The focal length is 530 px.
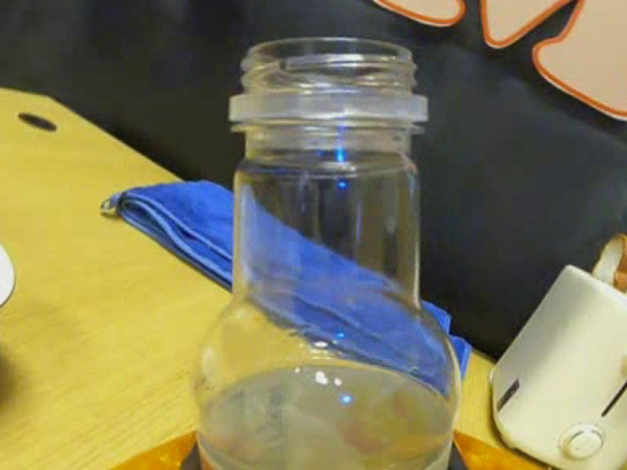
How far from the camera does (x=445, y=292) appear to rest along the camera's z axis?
62.4 centimetres

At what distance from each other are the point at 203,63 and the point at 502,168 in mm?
424

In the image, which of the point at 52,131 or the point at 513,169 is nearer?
the point at 513,169

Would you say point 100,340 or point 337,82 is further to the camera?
point 100,340

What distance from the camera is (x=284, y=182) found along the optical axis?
9.7 centimetres

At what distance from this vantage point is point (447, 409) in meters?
0.104

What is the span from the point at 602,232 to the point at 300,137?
0.576m

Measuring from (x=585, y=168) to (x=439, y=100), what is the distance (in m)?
0.201

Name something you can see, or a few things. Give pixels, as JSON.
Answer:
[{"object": "uncapped water bottle", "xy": [328, 396]}]

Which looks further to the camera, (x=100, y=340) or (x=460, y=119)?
(x=460, y=119)

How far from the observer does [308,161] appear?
0.096m

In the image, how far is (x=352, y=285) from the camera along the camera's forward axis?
100mm

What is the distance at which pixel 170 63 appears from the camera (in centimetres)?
67.6

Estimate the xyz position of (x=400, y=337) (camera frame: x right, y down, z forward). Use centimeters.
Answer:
(1.7, 2.4, 10.1)

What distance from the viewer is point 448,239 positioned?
0.610 meters

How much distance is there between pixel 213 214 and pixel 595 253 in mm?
456

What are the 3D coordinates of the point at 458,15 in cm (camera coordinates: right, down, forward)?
(17.6, -30.4, 55.9)

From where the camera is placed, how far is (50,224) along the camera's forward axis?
411 mm
